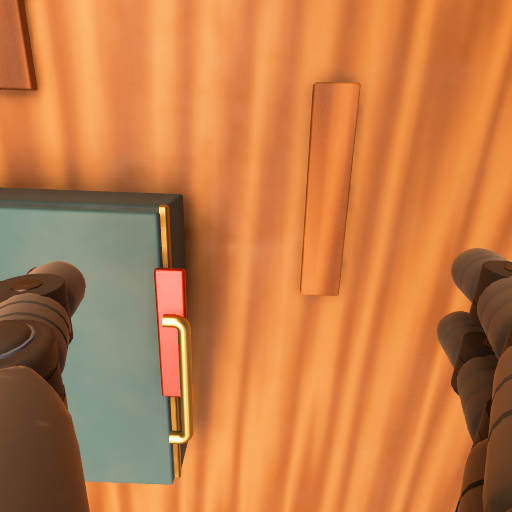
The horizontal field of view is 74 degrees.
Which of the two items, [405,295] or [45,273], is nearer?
[45,273]

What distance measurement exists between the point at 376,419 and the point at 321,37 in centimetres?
31.3

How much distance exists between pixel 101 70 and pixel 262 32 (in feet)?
0.35

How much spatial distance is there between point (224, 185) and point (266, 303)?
0.10 m

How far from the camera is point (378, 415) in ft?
1.02

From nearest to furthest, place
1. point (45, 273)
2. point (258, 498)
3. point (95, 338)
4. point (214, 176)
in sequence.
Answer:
point (45, 273), point (95, 338), point (214, 176), point (258, 498)

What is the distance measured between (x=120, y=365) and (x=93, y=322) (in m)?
0.04

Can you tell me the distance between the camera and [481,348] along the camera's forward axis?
12.5cm

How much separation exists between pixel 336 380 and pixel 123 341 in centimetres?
18.4

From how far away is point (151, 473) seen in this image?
26.0cm

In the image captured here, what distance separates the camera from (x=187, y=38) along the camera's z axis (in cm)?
21.8

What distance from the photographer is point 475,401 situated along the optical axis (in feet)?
0.35

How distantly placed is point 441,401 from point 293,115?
27.7 cm

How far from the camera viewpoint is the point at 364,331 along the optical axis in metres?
0.28

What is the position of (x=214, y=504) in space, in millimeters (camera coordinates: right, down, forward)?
(-43, 256, 351)

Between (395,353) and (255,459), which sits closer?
(395,353)

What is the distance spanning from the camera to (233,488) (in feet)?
1.13

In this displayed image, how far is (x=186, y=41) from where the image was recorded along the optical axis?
0.716 feet

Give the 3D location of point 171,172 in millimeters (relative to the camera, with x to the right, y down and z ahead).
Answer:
(-61, -60, 245)

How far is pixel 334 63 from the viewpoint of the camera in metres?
0.22

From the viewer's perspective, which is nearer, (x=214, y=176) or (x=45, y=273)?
(x=45, y=273)

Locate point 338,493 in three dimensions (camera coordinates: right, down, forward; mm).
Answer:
(83, 240, 344)

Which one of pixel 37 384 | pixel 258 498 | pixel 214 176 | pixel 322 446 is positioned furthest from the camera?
pixel 258 498
